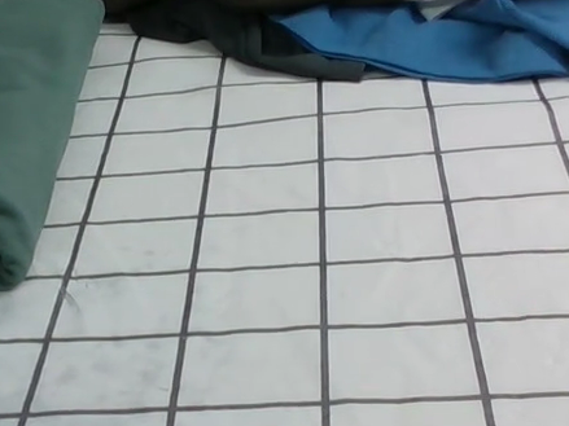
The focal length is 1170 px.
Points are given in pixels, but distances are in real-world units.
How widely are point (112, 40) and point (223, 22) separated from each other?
0.067 meters

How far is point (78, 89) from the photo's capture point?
0.530 meters

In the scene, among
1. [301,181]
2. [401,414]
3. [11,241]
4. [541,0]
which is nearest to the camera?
[401,414]

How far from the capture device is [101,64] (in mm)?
602

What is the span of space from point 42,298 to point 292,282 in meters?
0.091

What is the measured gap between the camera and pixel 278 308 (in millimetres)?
405

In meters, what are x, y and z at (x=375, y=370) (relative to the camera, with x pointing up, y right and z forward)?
(-0.050, 0.029, 0.374)

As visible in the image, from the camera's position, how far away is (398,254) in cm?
43.1

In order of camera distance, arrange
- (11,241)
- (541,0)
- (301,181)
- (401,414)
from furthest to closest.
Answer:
(541,0), (301,181), (11,241), (401,414)

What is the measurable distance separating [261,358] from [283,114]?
0.179m

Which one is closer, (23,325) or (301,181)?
(23,325)

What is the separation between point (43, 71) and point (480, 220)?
0.200 meters

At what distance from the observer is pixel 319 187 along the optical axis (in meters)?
0.479

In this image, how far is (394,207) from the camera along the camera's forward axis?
460 mm

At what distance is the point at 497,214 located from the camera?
450 mm

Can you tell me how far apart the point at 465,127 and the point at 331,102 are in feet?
0.213

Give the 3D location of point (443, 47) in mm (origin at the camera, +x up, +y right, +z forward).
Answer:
(76, 73, 564)

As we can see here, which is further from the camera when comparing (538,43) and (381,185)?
(538,43)

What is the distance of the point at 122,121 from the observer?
0.543 m

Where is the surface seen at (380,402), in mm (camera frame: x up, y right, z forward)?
(-58, 29, 361)

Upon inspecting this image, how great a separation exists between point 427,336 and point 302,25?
23.8 cm

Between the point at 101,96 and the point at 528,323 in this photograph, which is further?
the point at 101,96

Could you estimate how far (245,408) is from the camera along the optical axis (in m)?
0.362
